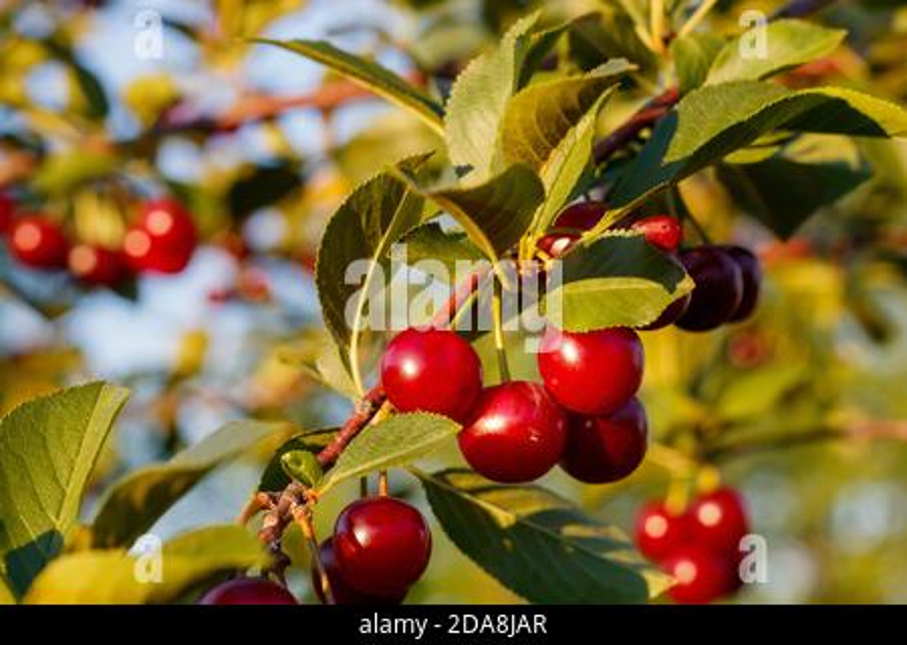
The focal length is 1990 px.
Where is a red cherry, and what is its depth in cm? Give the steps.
Position in the image: (514, 432)
Endpoints: (472, 466), (553, 402)
Size in the image = sqrt((553 - 472)^2 + (466 - 402)^2) = 103 px
True size ≈ 2.0 cm
Distance from the camera = focal length * true size / size in the image = 1990 * 2.0 / 103 = 38.6 cm
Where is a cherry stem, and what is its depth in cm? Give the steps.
Position in the image: (313, 547)
Endpoints: (299, 504), (331, 603)
Size in the image = sqrt((331 - 299)^2 + (603 - 504)^2) = 104 px
True size ≈ 1.9 cm
Distance from the camera = focal length * true size / size in the image = 1990 * 1.9 / 104 = 36.4 cm
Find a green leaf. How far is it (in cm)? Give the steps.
Position in the image: (539, 543)
Endpoints: (418, 474), (656, 595)
Size in the image = sqrt((656 - 418)^2 + (595 - 474)^2) = 267 px
True size ≈ 5.4 cm
Distance from the camera = focal length * true size / size in the image = 1990 * 5.4 / 267 = 40.2 cm
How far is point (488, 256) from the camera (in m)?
0.387
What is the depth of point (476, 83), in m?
0.402
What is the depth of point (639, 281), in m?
0.376
